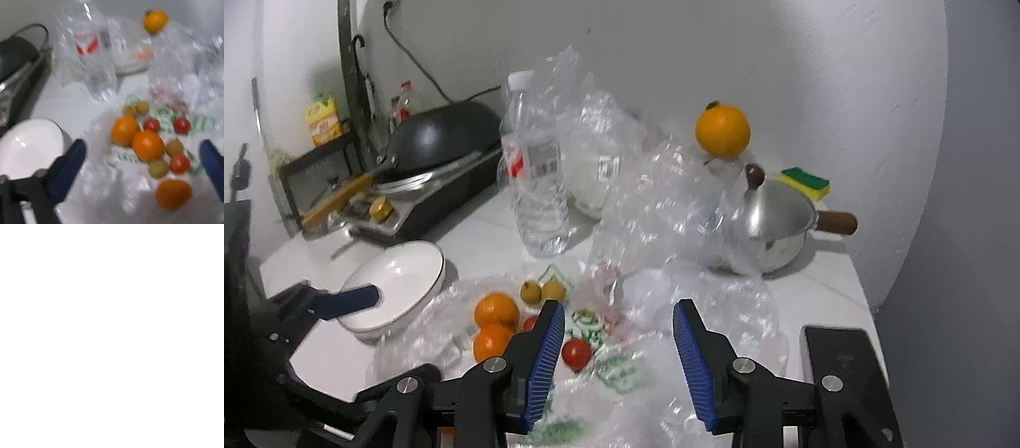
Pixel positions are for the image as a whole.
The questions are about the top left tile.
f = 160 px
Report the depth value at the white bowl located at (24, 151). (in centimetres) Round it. 26
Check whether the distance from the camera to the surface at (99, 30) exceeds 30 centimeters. No
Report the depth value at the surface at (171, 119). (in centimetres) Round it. 26
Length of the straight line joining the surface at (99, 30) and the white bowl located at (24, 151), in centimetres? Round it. 27
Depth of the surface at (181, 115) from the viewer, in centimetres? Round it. 26
